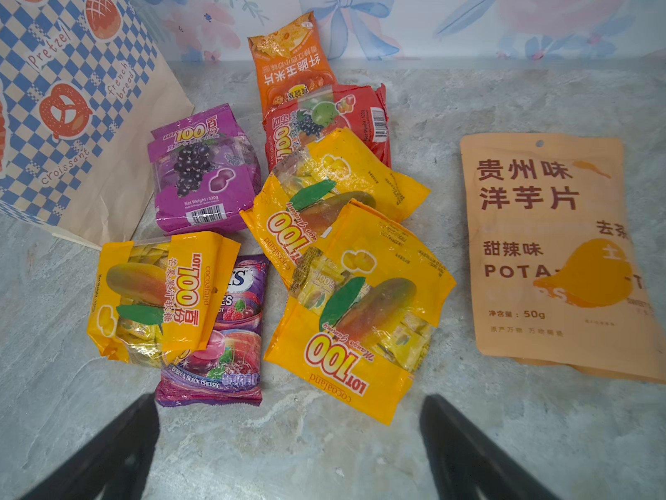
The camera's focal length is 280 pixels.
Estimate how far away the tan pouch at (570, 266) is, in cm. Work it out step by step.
Physical size ~ 26.2 cm
Edges: (560, 134), (578, 370)
Size in the image = sqrt((578 - 560)**2 + (370 - 134)**2) = 237 px
Depth = focal length * physical size / size in the image = 280 * 26.2 / 237 = 31.0 cm
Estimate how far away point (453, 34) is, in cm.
42.8
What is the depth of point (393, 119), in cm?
42.1
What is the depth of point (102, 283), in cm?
33.3
